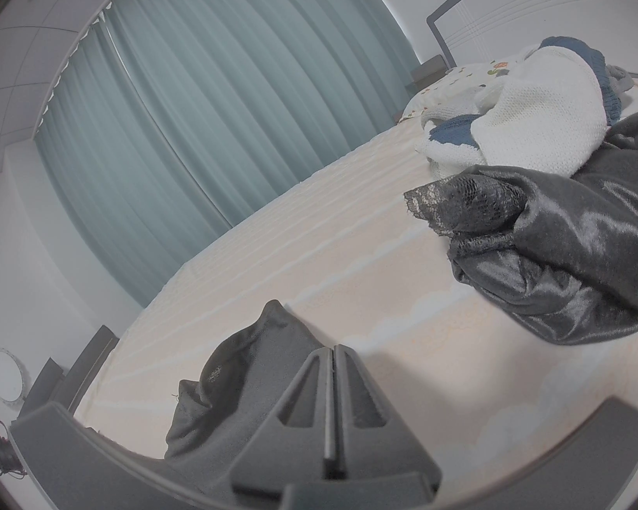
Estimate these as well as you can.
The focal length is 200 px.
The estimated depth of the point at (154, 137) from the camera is 105.2 centimetres.
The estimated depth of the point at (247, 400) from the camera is 10.8 centimetres.
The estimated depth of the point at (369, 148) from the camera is 64.1 centimetres.
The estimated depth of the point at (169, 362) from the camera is 23.6 centimetres.
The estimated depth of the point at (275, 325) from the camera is 14.6 centimetres.
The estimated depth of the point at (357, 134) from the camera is 112.8 centimetres.
